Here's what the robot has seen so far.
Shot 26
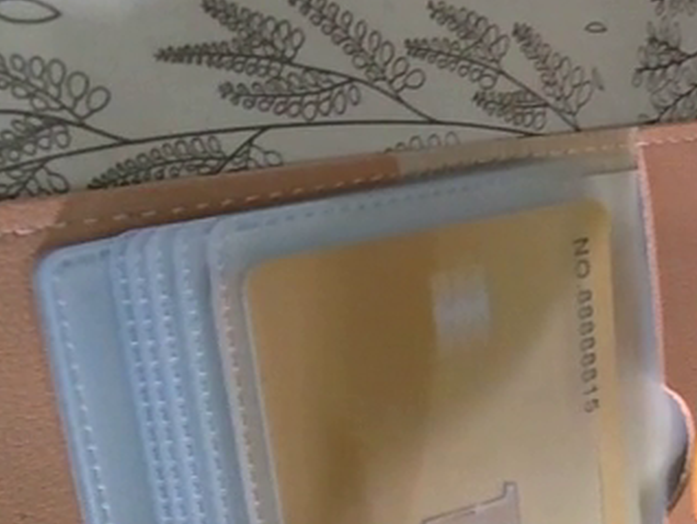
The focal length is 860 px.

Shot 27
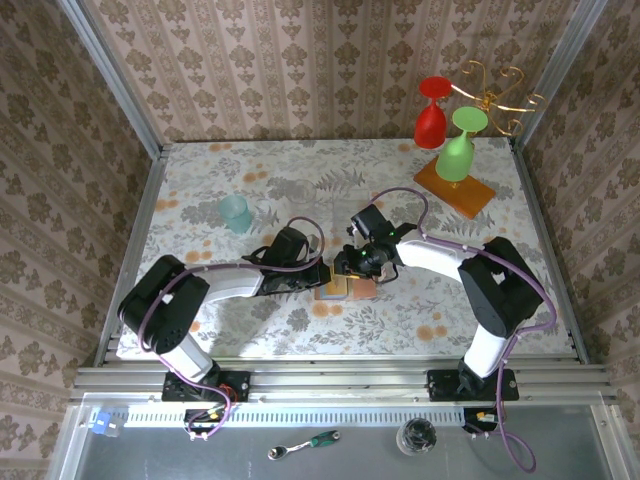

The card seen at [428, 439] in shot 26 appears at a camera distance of 10.3 centimetres.
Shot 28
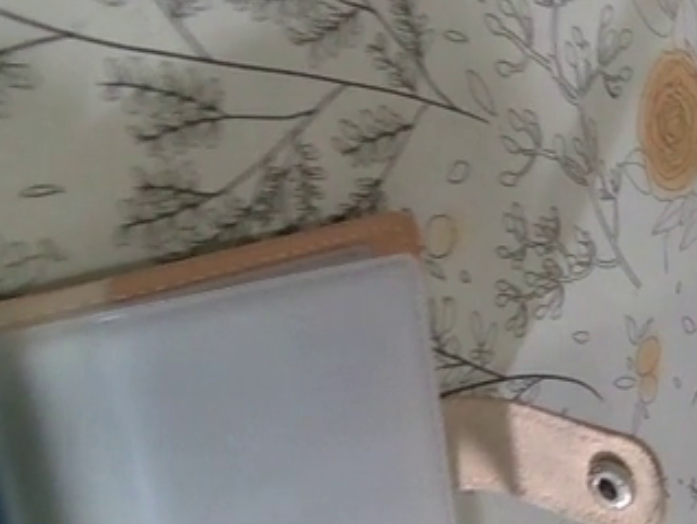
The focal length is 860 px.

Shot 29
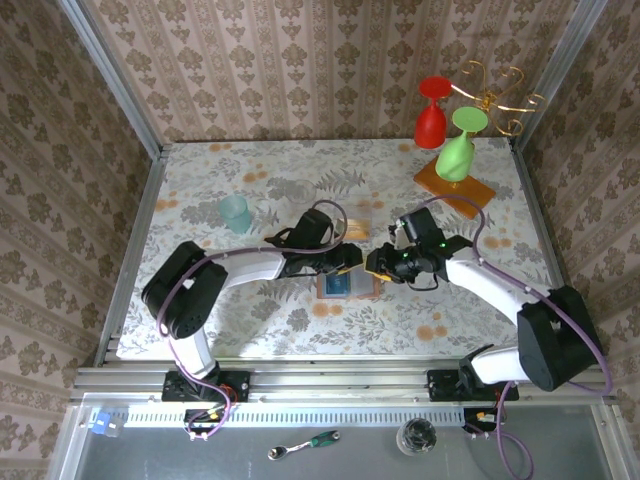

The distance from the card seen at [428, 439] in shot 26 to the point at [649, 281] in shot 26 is 4.7 centimetres.
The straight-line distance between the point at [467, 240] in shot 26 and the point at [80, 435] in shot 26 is 4.8 centimetres.
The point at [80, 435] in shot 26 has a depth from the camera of 9.0 centimetres.
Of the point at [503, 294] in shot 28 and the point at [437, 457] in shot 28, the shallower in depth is the point at [437, 457] in shot 28.
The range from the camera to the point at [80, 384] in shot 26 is 8.9 centimetres.
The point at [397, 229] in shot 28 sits 15.6 centimetres from the camera.
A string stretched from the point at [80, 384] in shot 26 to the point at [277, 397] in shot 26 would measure 1.9 centimetres.
